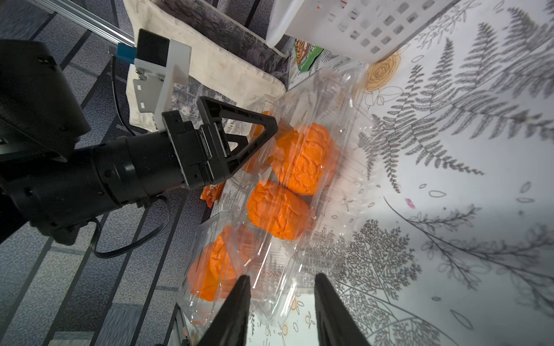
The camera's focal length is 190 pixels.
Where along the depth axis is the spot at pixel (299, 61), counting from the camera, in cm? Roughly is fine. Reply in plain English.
The camera sees the spot at pixel (299, 61) at a depth of 37 centimeters.
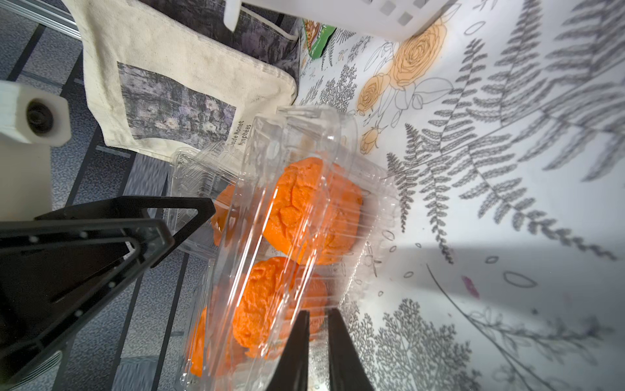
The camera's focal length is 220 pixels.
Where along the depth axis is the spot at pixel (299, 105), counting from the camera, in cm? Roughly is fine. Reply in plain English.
The camera sees the spot at pixel (299, 105) at a depth of 32 centimeters.
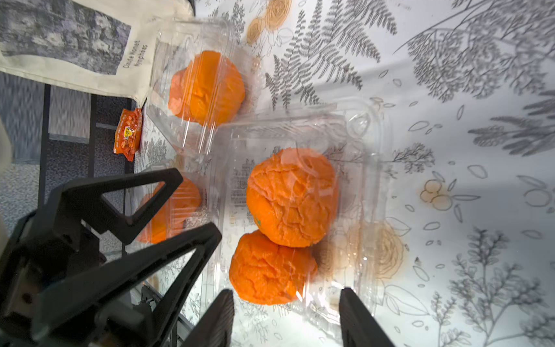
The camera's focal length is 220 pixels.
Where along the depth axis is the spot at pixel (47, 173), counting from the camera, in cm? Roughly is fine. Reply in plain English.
The camera sees the spot at pixel (47, 173) at a depth of 58 centimeters.
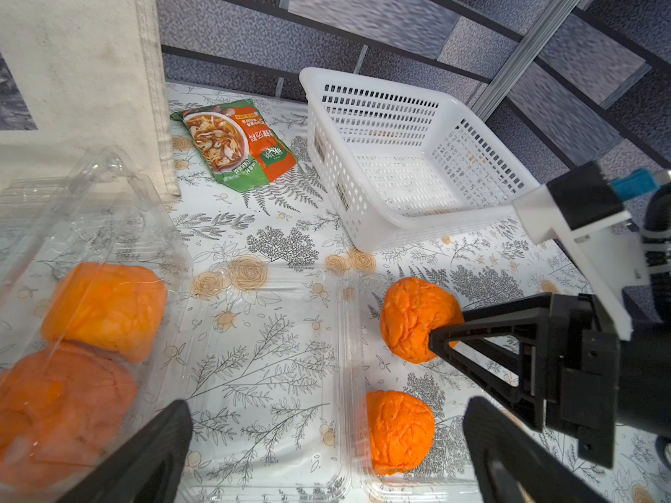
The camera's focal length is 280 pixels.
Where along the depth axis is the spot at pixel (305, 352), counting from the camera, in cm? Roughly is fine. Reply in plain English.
The camera sees the spot at pixel (305, 352) at a depth of 27 centimeters.
